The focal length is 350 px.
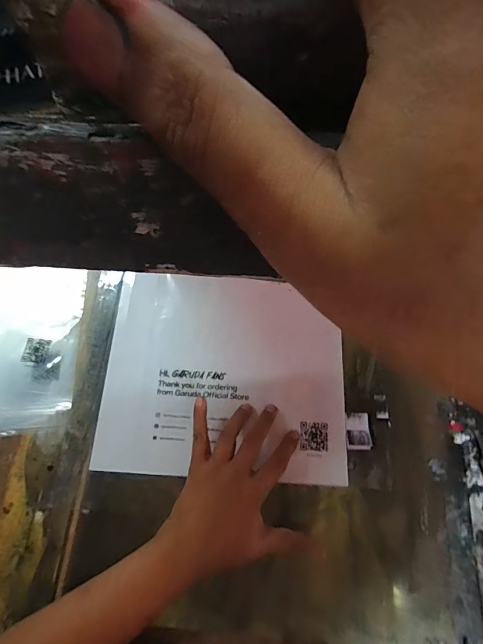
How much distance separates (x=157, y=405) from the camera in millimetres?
432

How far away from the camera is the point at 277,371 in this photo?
44.3 centimetres

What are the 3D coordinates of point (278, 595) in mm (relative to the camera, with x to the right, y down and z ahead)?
(48, 361, 469)

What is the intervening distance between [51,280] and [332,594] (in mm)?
559

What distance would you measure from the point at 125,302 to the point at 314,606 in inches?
18.25

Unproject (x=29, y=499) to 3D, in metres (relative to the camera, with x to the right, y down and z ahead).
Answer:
(-0.242, 0.203, 0.403)

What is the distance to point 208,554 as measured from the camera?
1.113 feet

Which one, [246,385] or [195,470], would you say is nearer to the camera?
[195,470]

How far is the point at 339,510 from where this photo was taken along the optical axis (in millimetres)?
506

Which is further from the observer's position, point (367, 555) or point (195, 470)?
point (367, 555)

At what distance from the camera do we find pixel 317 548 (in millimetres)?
491

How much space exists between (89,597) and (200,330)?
0.945 ft

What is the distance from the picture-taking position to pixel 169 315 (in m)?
0.468

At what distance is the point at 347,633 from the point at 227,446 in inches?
10.83

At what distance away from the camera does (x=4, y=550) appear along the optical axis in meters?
0.388

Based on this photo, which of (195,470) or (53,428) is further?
(53,428)

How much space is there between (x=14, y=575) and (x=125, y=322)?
299 mm

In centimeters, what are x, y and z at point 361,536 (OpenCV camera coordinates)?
(16.1, 28.9, 47.7)

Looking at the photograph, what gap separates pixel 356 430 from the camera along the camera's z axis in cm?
41.3

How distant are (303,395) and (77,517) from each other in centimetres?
29.4

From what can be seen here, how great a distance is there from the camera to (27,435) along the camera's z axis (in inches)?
16.77
